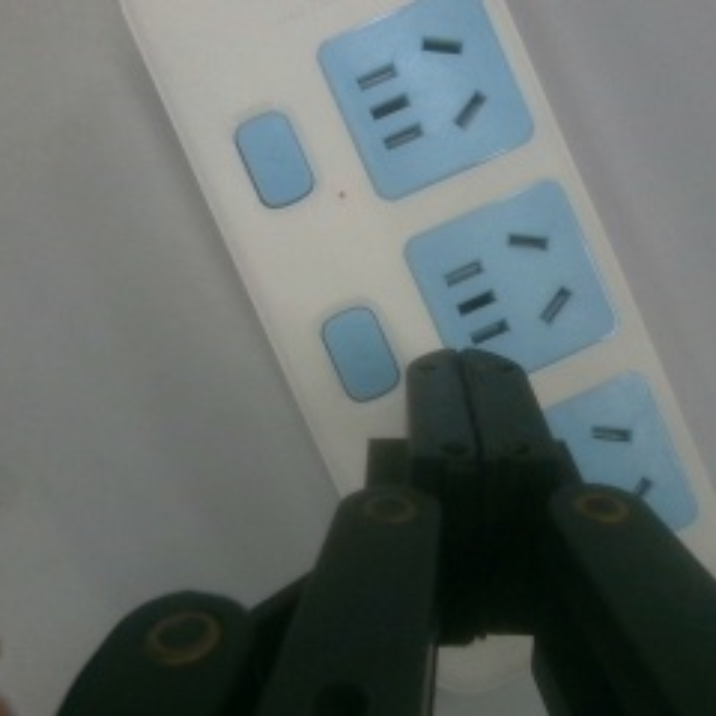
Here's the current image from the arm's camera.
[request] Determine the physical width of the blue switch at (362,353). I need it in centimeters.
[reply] Approximately 1.1 centimeters
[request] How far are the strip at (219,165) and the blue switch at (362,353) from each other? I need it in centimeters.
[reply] Approximately 4.7 centimeters
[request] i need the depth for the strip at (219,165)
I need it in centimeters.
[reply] Approximately 12.8 centimeters
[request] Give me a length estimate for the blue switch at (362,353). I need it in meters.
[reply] Approximately 0.018 meters
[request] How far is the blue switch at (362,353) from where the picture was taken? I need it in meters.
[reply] Approximately 0.130 meters
